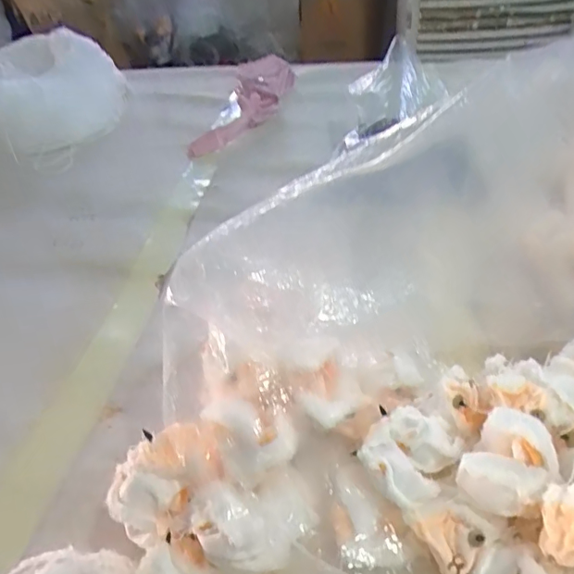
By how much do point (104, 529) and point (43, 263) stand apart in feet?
1.107

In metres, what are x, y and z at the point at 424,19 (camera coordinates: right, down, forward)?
(0.479, -0.930, 1.797)

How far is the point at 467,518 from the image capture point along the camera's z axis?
0.943 ft

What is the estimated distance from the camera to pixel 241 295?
32.0 cm

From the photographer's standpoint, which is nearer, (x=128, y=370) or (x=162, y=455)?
(x=162, y=455)

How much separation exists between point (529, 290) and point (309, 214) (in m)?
0.220

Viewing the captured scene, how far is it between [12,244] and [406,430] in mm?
487

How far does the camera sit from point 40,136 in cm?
78.8

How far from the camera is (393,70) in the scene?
2.151 feet

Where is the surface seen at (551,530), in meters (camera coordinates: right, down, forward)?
(0.132, 0.121, 0.257)

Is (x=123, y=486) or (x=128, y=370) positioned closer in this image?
(x=123, y=486)

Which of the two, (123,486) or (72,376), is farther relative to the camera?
(72,376)

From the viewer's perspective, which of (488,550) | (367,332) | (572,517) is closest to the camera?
(572,517)

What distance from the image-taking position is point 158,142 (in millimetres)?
816

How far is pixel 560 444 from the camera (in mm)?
303

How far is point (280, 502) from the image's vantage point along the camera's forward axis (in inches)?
12.24

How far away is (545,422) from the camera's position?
11.90 inches

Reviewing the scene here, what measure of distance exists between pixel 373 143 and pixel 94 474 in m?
0.306

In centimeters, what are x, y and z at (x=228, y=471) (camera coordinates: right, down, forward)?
(-3.6, 11.2, 31.4)

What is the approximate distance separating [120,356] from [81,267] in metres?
0.159

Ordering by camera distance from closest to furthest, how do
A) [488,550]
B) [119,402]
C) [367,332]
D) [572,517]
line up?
[572,517] → [488,550] → [367,332] → [119,402]

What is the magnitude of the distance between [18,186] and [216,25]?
170.3 centimetres

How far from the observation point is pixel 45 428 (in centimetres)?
40.2
